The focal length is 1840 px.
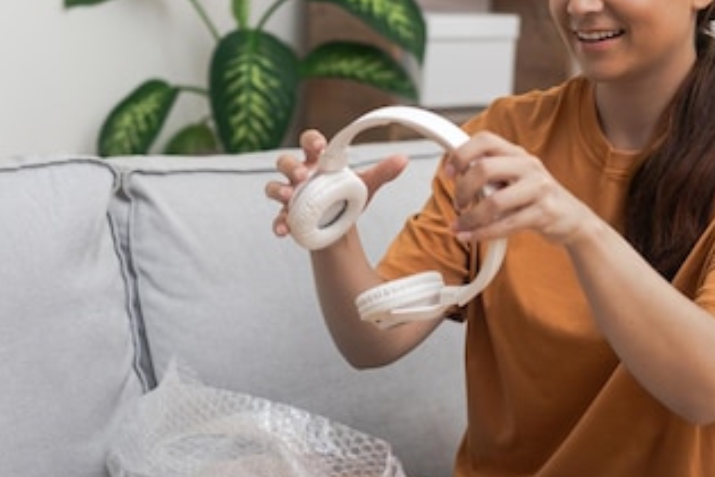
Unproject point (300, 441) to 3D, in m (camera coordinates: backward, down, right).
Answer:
(-1.67, 0.18, -0.05)

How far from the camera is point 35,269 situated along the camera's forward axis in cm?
186

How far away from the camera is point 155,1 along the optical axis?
394 cm

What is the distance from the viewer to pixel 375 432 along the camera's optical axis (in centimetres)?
212

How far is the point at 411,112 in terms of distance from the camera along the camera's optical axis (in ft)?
4.98

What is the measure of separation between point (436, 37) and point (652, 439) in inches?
98.7

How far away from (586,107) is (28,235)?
58 centimetres

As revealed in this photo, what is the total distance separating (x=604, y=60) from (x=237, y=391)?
1.84 ft

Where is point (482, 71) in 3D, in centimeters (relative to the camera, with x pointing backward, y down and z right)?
(-429, -39, 29)

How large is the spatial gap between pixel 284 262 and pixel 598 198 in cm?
44

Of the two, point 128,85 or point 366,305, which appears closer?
point 366,305

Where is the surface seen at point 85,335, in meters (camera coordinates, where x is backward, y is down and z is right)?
(-1.89, 0.10, -0.28)

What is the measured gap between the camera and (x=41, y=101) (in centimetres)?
375

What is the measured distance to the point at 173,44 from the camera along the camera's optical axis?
3988 mm

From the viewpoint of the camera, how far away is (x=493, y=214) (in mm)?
1462

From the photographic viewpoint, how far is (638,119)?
1.81m

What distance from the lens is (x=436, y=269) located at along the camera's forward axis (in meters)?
1.86

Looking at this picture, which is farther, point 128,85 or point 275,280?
point 128,85

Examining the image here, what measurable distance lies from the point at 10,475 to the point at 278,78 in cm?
202

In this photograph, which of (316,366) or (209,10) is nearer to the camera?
(316,366)

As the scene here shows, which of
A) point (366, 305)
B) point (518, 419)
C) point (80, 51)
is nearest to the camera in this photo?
point (366, 305)

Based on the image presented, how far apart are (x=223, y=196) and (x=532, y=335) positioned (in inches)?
19.0

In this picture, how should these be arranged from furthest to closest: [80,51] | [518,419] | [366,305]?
1. [80,51]
2. [518,419]
3. [366,305]
